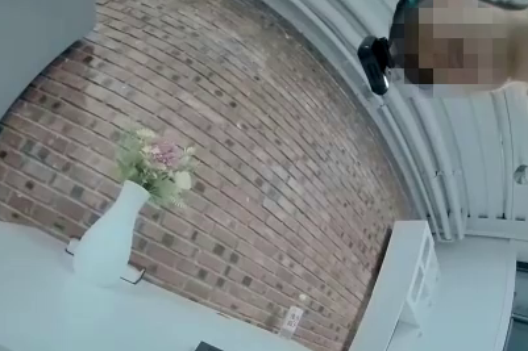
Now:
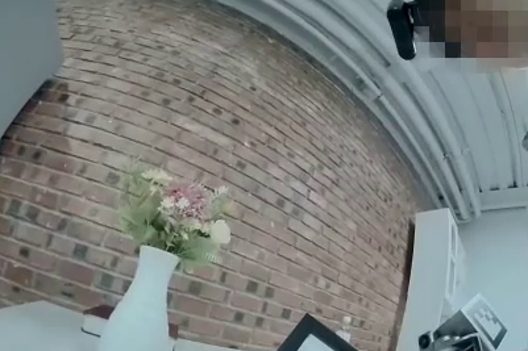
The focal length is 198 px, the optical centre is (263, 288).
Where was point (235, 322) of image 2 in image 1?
[198, 278]
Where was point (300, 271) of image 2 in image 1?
[267, 246]
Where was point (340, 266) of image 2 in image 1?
[306, 250]
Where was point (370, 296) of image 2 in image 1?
[334, 286]
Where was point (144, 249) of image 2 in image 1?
[126, 183]
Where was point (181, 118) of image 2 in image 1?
[185, 94]
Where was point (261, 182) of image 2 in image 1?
[245, 160]
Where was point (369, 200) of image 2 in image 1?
[348, 198]
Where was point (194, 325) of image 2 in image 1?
[161, 272]
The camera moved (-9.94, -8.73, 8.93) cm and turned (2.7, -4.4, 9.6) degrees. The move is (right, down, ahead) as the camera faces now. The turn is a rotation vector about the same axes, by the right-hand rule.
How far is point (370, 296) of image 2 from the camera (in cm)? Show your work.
Match in image 1: (334, 286)
Lens distortion: too large to triangulate
Estimated depth ≈ 109.0 cm
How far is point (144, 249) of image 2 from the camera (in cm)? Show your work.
Match in image 1: (126, 183)
Lens distortion: too large to triangulate
Estimated depth ≈ 24.4 cm
